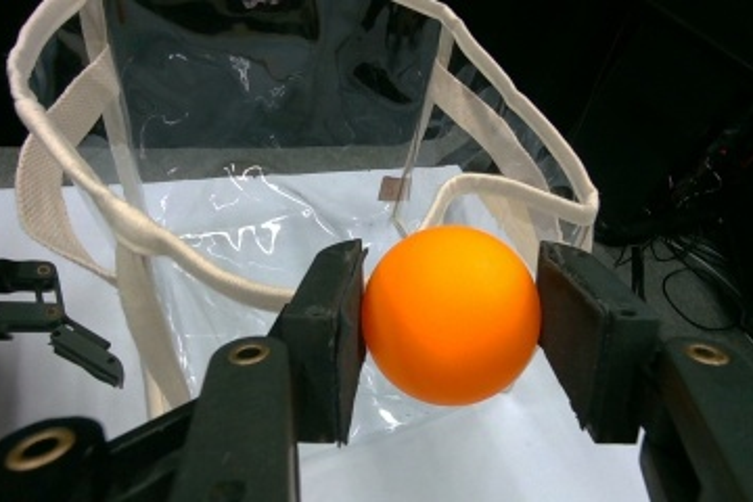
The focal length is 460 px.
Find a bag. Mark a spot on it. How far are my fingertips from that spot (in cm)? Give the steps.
Where the fingertips would meet: pixel (448, 285), depth ≈ 11.2 cm
Bag: pixel (264, 130), depth ≈ 38.7 cm
Forward = object depth - fingertip depth = 38.7 - 11.2 = 27.5 cm
Right of the fingertips ≈ -13.5 cm
Down from the fingertips ≈ -11.2 cm
Straight-line distance = √(forward² + right² + down²) = √(27.5² + (-13.5)² + (-11.2)²) = 32.6 cm
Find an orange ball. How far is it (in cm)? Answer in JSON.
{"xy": [448, 302], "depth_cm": 8.8}
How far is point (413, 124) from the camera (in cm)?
39.9
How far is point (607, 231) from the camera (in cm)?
158.9
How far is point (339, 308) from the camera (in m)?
0.08
